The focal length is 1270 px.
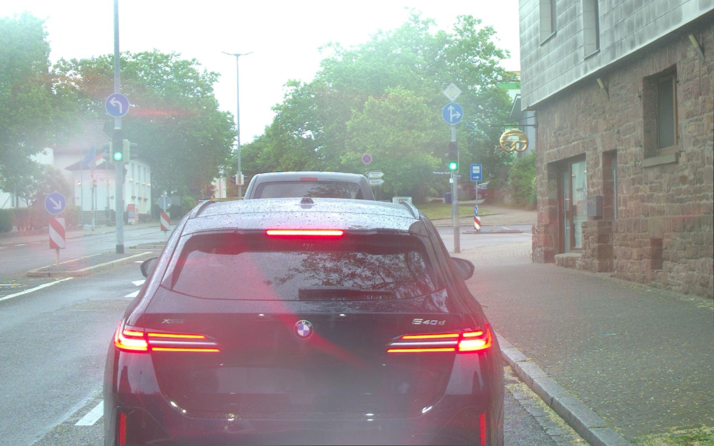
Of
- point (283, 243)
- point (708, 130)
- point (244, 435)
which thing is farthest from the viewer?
point (708, 130)

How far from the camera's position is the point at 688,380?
998 centimetres

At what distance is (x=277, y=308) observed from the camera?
528 centimetres

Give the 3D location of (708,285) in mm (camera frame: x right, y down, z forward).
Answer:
(4523, 855, 16272)

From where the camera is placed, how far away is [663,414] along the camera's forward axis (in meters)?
8.46

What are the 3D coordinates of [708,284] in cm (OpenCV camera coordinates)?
(454, 84, 1633)

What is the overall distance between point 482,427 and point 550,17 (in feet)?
68.2

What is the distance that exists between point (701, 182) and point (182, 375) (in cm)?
1272

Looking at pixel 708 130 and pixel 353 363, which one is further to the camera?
pixel 708 130

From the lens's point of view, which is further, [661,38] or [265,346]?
[661,38]

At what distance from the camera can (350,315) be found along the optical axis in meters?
5.31

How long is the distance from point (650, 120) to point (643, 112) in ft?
1.52

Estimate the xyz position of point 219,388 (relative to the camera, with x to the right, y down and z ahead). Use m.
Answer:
(-0.56, 0.71, 5.32)

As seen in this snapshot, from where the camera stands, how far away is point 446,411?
537cm

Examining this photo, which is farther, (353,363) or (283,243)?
(283,243)

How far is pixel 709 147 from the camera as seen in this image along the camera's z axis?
16.4 metres

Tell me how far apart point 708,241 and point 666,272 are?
6.52 feet

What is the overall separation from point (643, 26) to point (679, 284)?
387cm

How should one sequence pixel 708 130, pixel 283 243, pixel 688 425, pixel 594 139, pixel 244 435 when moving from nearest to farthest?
pixel 244 435 → pixel 283 243 → pixel 688 425 → pixel 708 130 → pixel 594 139

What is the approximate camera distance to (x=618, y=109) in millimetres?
21131

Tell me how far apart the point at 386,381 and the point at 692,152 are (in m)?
12.8

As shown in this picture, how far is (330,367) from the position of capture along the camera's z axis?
5292mm

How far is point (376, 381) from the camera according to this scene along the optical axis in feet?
17.4
